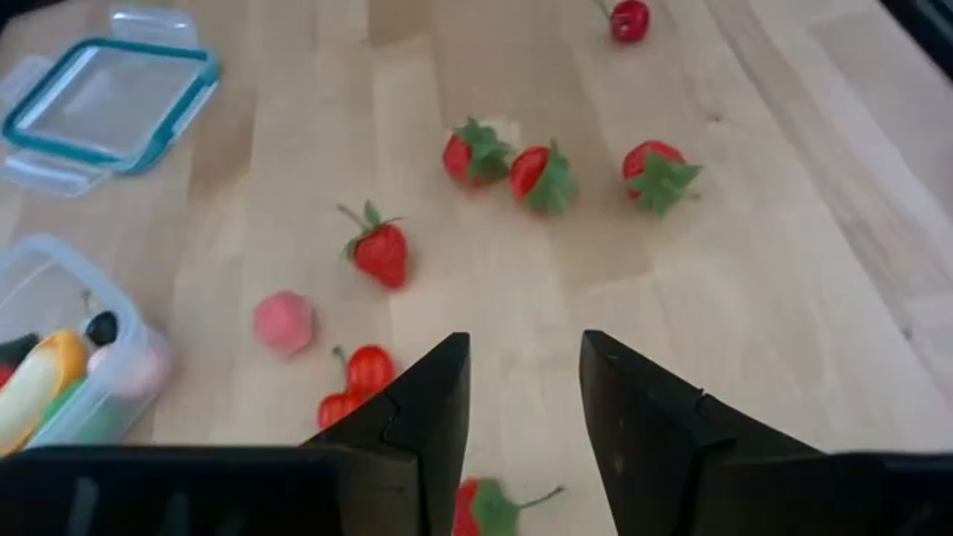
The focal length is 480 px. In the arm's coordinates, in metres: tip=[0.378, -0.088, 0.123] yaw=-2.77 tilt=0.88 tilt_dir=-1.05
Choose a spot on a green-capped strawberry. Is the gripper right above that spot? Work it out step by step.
Green-capped strawberry: at (478, 154)
Where the gripper would land: (555, 451)
Gap right in the image: about -0.029 m
Gap up in the image: about 0.152 m
Image right, in the arm's axes = (cos(yaw), sin(yaw)) = (cos(-2.77), sin(-2.77)) = (-0.932, -0.363)
Image up, in the arm's axes = (-sin(yaw), cos(yaw)) = (0.363, -0.932)
Move = gap right * image right + gap up * image up = -0.029 * (-0.932, -0.363) + 0.152 * (0.363, -0.932) = (0.082, -0.131) m
Goal = tip + move = (0.378, -0.088) + (0.082, -0.131) = (0.460, -0.219) m
Distance to move = sqrt(0.082^2 + (-0.131)^2) = 0.155 m
Lined up (within 0.02 m)? 0.155 >= 0.02, so no
